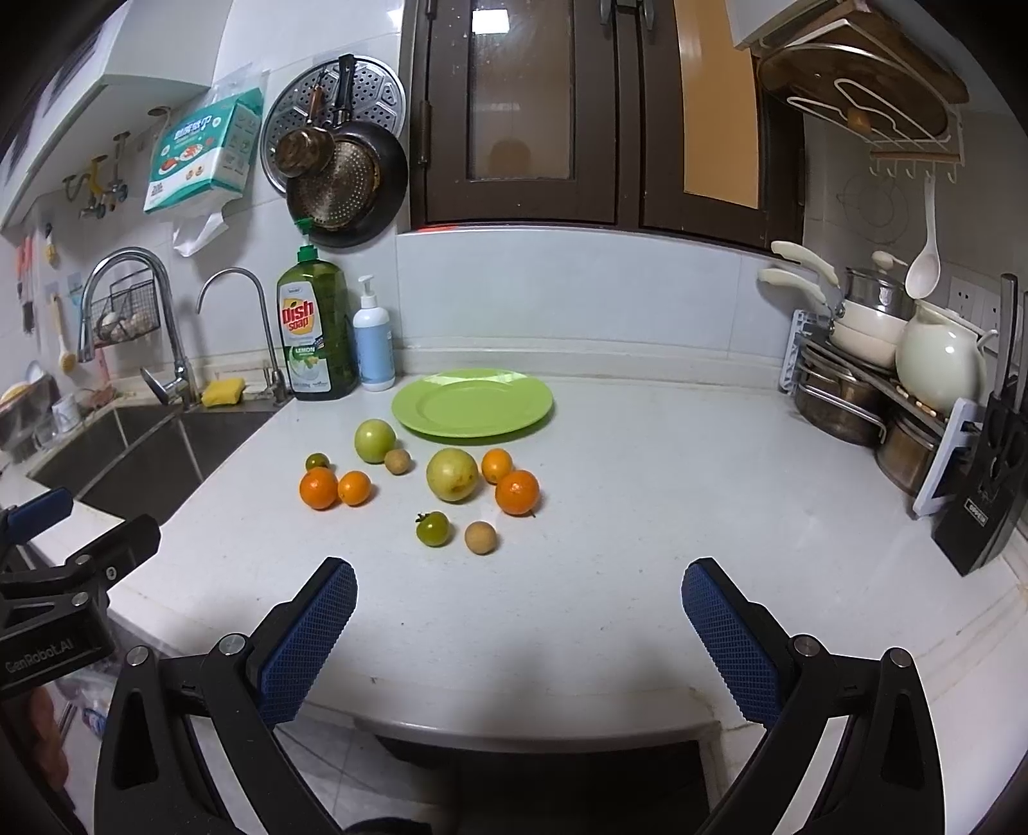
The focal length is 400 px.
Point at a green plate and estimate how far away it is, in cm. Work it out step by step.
Position in the image: (466, 401)
Edge pixels: (392, 403), (552, 403)
Span in the image = 552 - 392 = 160 px
Physical span: about 22.1 cm
Depth = focal length * physical span / span in the image = 400 * 22.1 / 160 = 55.2 cm
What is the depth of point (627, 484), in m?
0.403
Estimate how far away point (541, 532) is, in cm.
34.0
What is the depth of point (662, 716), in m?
0.188
